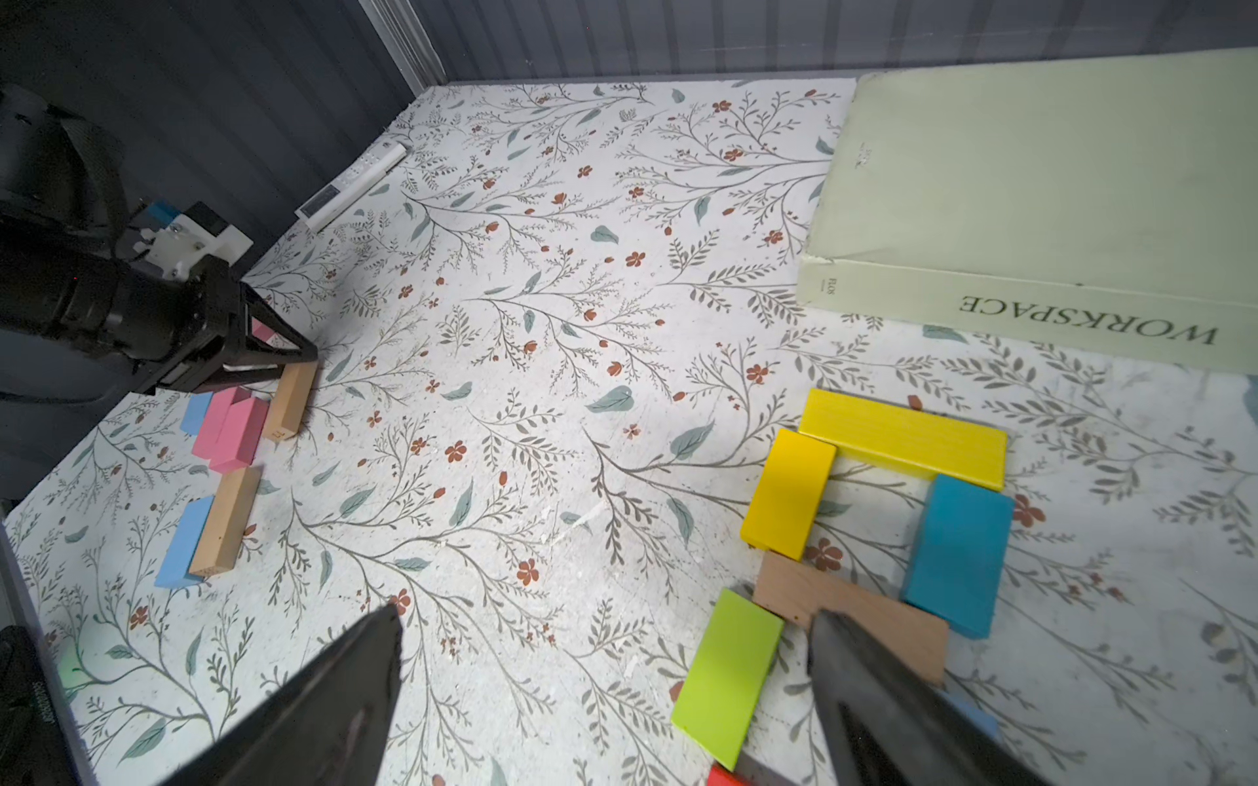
Prompt: Between the short yellow block at <775, 525> and the pale green book, which has the smaller pixel column number, counting from the image's left edge: the pale green book or the short yellow block at <775, 525>?
Response: The short yellow block.

Prompt: Tapping the plain wood block at <797, 591> on its left side as the camera sees it: will that move the plain wood block at <797, 591> away from the pale green book?
Response: No.

